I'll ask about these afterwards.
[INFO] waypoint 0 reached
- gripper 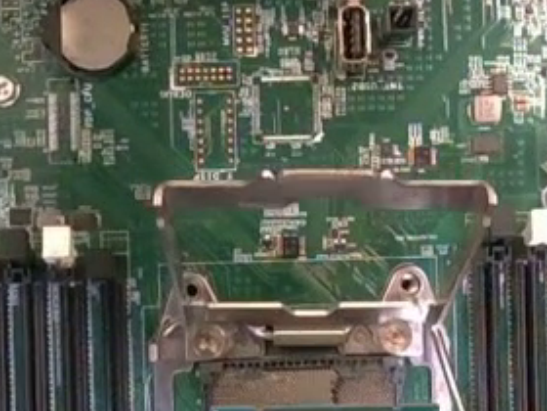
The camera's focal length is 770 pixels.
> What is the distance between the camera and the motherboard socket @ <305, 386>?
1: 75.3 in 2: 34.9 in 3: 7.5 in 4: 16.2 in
3
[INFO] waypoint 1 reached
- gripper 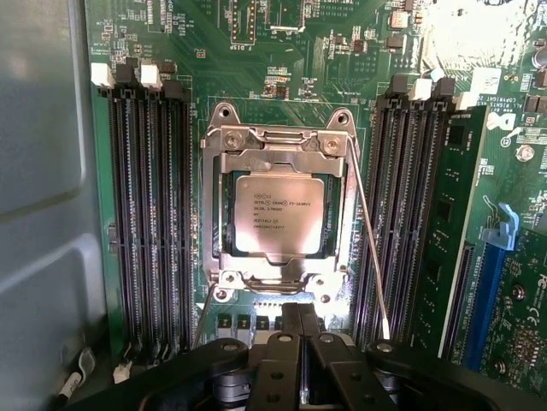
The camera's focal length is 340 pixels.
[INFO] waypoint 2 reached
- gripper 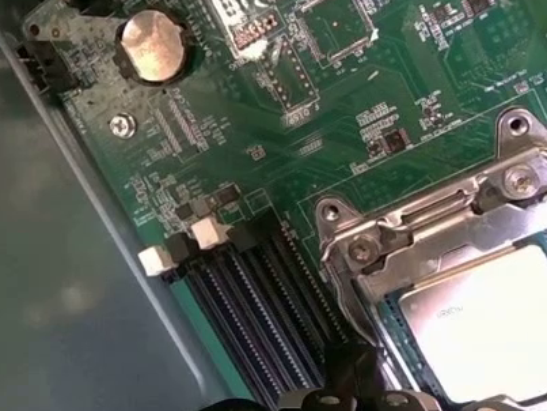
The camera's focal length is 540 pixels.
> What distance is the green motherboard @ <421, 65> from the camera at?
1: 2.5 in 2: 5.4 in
2
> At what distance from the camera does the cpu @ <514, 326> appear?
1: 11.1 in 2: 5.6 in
2
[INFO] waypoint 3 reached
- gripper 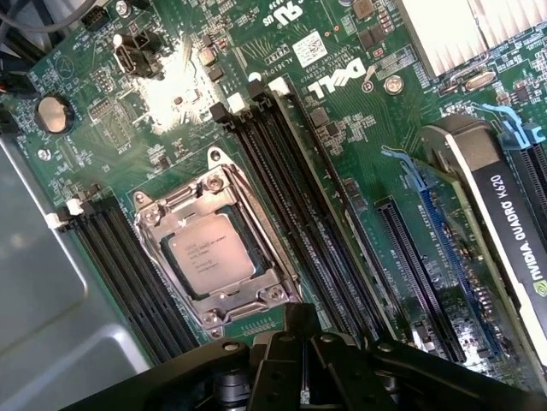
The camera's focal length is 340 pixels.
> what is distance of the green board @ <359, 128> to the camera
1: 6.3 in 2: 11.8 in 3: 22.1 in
1
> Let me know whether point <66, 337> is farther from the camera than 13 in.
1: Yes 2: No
2
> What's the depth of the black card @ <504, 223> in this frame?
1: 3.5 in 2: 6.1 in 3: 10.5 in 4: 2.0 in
1
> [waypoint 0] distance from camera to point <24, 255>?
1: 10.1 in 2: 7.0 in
2
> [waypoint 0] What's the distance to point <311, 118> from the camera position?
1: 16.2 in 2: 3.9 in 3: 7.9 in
3
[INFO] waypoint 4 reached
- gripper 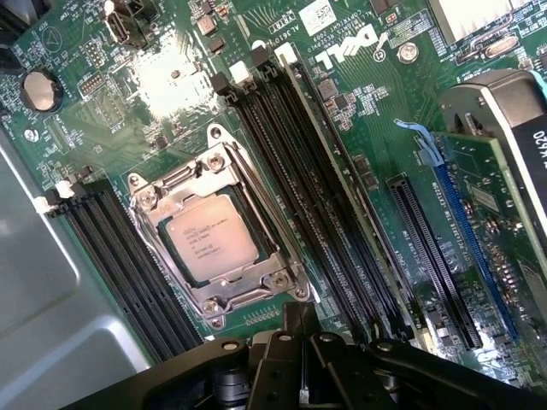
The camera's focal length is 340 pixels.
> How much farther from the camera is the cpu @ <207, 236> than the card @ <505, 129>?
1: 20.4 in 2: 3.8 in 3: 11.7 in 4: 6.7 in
2
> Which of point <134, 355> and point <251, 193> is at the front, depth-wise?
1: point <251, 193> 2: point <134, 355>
1
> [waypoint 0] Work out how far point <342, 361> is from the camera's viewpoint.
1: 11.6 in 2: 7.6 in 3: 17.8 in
2
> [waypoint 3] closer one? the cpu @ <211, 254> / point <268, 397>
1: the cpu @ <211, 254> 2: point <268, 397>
2
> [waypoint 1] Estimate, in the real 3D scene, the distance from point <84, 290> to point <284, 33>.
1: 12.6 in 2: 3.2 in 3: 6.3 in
3
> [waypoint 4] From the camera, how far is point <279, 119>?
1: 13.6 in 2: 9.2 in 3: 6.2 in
3
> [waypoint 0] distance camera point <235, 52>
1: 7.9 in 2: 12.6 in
1
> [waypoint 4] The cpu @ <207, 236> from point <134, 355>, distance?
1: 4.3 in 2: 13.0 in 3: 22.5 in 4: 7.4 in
1
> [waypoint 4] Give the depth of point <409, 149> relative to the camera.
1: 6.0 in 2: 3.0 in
1
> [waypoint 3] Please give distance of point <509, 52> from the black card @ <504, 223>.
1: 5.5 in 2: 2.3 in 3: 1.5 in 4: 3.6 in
4
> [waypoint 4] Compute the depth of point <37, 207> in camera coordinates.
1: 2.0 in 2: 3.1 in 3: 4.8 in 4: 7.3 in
4
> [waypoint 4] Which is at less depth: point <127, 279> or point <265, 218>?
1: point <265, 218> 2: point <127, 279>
1
